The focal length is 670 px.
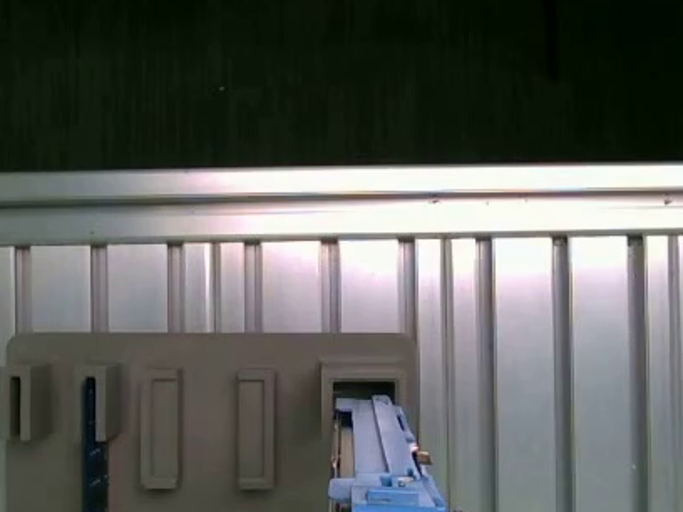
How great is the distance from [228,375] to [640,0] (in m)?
1.167

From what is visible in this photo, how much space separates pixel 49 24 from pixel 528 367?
44.90 inches

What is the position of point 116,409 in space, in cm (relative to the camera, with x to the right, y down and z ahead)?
(-11.0, 7.5, 31.9)

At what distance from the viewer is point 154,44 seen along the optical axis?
118.0cm

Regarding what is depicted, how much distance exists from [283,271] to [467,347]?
10.2cm

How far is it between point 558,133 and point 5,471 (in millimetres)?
1065

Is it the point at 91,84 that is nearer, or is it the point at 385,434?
the point at 385,434

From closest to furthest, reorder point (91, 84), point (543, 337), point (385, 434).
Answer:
point (385, 434), point (543, 337), point (91, 84)

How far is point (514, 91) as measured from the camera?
3.873 feet

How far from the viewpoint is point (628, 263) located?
1.126ft

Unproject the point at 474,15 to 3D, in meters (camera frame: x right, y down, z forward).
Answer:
(0.235, -0.424, 1.186)

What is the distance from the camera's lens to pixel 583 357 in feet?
1.118

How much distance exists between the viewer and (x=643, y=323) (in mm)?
342

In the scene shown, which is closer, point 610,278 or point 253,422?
point 253,422

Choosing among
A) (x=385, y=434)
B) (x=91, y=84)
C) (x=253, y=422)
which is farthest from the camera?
(x=91, y=84)

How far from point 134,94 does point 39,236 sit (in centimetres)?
90.6

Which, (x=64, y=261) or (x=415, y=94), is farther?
(x=415, y=94)

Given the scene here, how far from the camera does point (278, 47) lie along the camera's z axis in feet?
3.874

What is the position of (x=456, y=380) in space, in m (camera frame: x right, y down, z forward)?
(0.059, 0.064, 0.339)

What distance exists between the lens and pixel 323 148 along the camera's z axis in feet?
3.849

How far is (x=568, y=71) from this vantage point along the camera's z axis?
46.60 inches

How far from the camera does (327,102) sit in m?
1.177

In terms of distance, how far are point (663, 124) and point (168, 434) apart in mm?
1131
